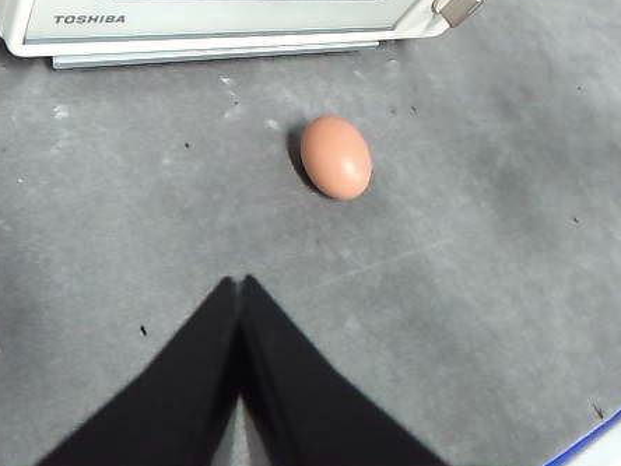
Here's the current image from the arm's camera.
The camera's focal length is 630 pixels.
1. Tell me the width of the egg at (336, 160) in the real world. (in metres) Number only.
0.048
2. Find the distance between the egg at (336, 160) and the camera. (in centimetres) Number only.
41.7
